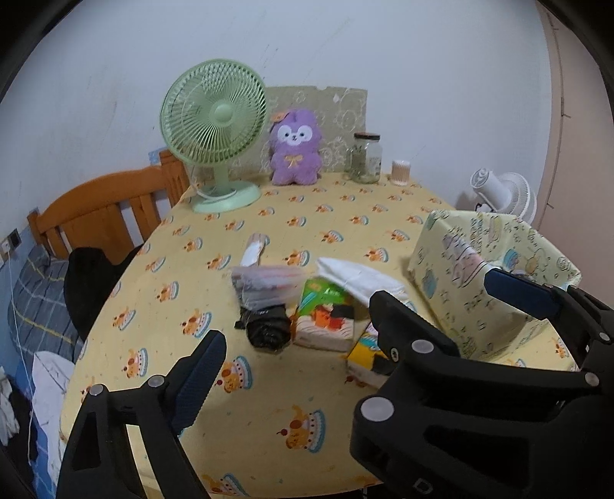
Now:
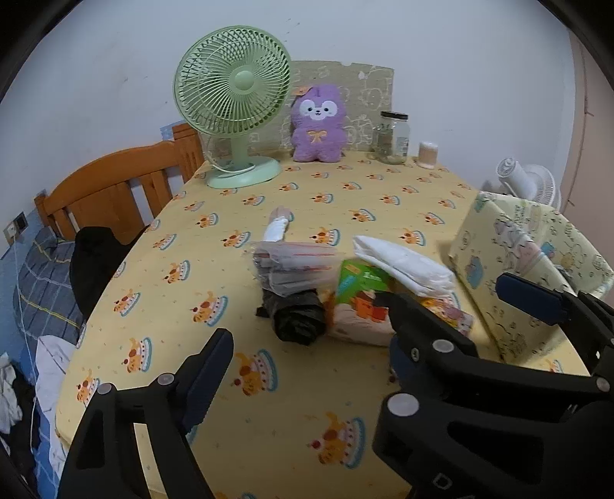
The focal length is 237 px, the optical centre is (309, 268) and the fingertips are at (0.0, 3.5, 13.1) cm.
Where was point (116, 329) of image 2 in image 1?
[115, 342]
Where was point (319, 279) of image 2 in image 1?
[285, 295]
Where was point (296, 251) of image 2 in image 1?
[265, 273]
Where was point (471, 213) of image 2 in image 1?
[424, 231]
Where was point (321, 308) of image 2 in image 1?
[286, 320]
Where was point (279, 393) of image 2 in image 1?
[253, 391]
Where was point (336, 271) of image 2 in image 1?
[301, 288]
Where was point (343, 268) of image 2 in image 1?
[306, 286]
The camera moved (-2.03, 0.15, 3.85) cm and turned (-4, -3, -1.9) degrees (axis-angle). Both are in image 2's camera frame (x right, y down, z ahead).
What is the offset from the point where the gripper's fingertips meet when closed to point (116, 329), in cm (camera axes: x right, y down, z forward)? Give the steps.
Match in image 1: (115, 342)
Lens distortion: too large to triangulate
Estimated depth ≈ 18.4 cm
Right of the camera ≈ -20.8 cm
Down from the camera ≈ 6.5 cm
Offset = (right, down, depth) - fingertips = (-20.8, 6.5, 18.4) - (0.0, 3.5, 13.1) = (-20.8, 3.0, 5.3) cm
Is that point where the fingertips would close? no
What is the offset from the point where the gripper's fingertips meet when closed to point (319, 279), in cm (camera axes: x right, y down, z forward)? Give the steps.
Match in image 1: (285, 295)
Lens distortion: small
With the camera's turn undone = (285, 295) rotated by (4, 3, 1.9) degrees = (297, 278)
Disparity in x = 297 - 319 = -22 px
Pixels from centre = 297 - 309 = -12 px
Depth = (focal length × move right - pixels from centre × move ahead) / disparity = (237 × (-2.03) - (-12) × 3.85) / (-22) = (-481.11 - (-46.2)) / (-22) = -434.91 / (-22) = 19.8 cm
Right of the camera = (x - centre x) × depth / focal length = (319 - 309) × 19.8 / 237 = 0.8 cm
Down from the camera = (y - centre y) × depth / focal length = (279 - 268) × 19.8 / 237 = 0.9 cm
Offset = (right, down, depth) - fingertips = (0.8, 0.9, 19.8) - (0.0, 3.5, 13.1) = (0.8, -2.6, 6.7) cm
Is that point where the fingertips would close? no
